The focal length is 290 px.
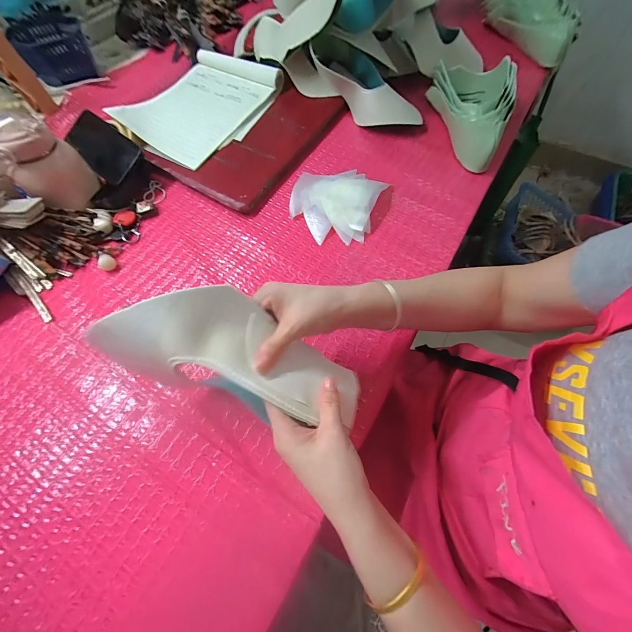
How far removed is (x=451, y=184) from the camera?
1.642 ft

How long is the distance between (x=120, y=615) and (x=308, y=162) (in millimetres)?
644

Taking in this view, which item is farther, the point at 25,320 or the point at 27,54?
the point at 27,54

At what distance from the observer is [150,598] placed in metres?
0.272

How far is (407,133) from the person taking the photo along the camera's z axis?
55.2 cm

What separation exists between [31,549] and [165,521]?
0.131m

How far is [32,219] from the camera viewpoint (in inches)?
15.77

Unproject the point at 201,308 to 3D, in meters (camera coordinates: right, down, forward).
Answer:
(-0.095, -0.006, 0.241)

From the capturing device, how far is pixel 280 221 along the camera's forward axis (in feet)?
1.552

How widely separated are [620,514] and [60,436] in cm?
50.8

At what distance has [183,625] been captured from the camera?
10.34 inches

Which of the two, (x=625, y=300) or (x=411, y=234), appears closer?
(x=625, y=300)

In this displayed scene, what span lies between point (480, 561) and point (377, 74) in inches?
31.53

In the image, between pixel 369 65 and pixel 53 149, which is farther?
pixel 369 65

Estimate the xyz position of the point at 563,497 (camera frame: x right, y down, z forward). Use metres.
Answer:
(0.168, 0.124, 0.197)

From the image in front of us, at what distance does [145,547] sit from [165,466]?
0.072m

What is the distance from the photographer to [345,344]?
37.9 cm

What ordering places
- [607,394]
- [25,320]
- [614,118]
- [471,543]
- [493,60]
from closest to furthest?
[607,394] → [471,543] → [25,320] → [493,60] → [614,118]

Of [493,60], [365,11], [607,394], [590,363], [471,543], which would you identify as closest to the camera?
[607,394]

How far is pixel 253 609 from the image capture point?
0.865 feet

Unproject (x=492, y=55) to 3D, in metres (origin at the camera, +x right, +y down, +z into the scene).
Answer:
(0.436, -0.643, 0.716)

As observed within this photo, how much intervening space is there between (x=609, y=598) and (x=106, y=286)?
0.578 m

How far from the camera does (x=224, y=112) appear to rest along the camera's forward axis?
0.566 meters
